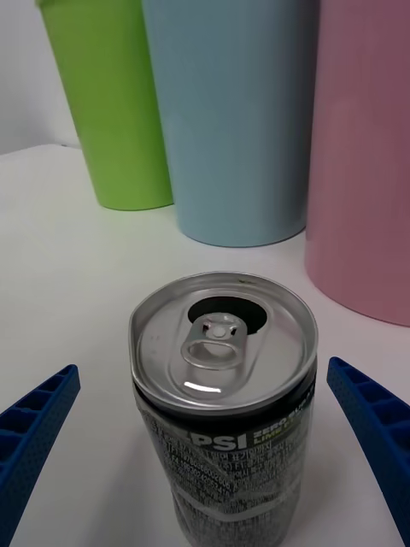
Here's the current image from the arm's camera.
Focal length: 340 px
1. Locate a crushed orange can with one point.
I don't see a crushed orange can.
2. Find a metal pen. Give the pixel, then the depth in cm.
I can't see the metal pen here.
3. Measure the surface at (348, 460) to the surface at (27, 67), straight line. Roughly is fine.
94 cm
